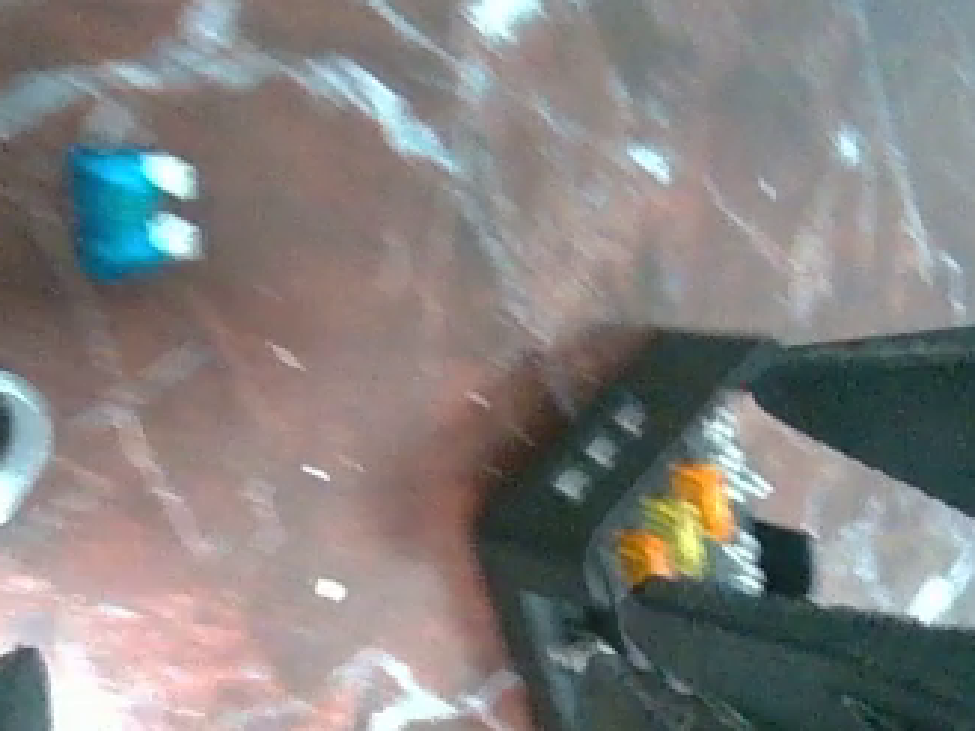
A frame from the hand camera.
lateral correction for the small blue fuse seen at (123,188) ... Left
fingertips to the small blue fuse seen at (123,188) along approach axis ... 6.8 centimeters
